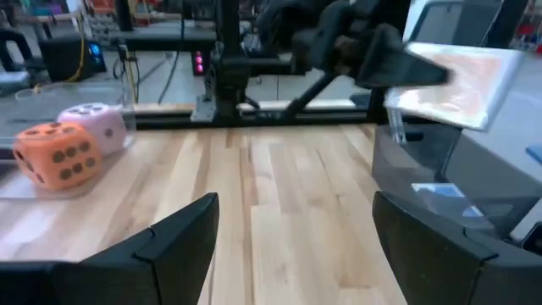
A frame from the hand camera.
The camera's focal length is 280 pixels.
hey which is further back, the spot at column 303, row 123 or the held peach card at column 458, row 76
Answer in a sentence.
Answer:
When the spot at column 303, row 123 and the held peach card at column 458, row 76 are compared by camera distance, the farther is the spot at column 303, row 123.
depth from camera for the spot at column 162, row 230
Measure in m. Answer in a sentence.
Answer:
Measured from the camera, the spot at column 162, row 230 is 0.072m away.
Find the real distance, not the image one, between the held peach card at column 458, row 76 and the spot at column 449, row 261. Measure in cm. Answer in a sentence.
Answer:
Going straight from the held peach card at column 458, row 76 to the spot at column 449, row 261 covers 22.8cm.
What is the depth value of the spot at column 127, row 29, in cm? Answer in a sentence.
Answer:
Looking through the camera, the spot at column 127, row 29 is about 104.3cm away.
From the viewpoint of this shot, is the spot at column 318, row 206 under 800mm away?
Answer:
yes
